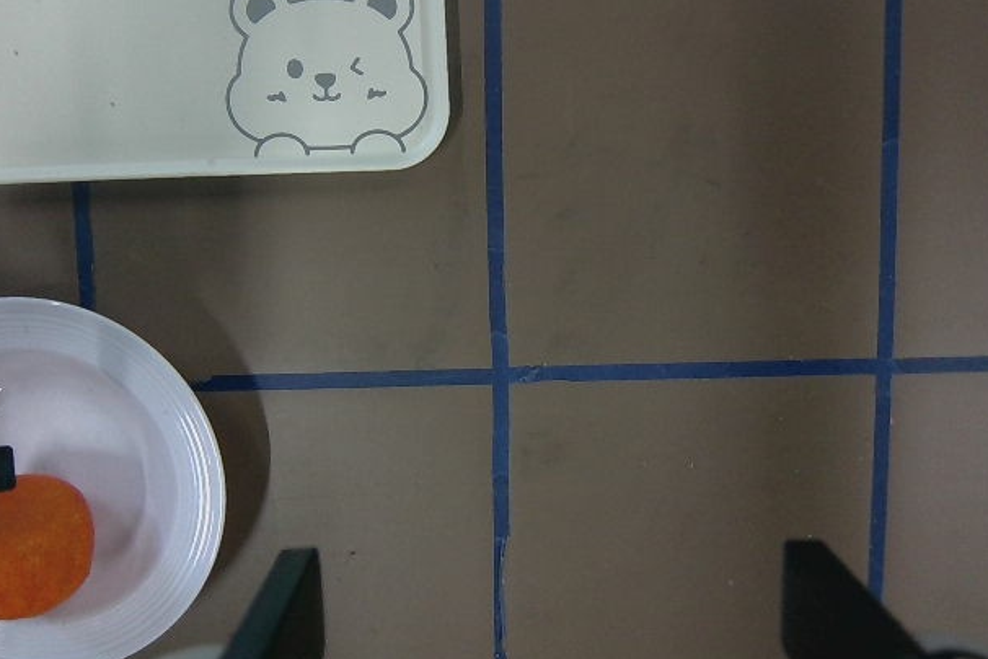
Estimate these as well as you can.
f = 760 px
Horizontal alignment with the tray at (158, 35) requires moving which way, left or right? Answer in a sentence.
To reach the tray at (158, 35), the hand has to go left.

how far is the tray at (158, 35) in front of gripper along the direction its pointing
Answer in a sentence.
Along the gripper's pointing direction, the tray at (158, 35) lies ahead of the fingertips by 0.298 m.

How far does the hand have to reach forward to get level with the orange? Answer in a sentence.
In the gripper's forward direction, the gap from the tips to the orange measures 0.237 m.

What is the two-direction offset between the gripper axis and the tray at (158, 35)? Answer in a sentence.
In the tool frame, pointing the fingers straight at the tray at (158, 35) calls for a shift of 0.205 m left and 0.172 m up.

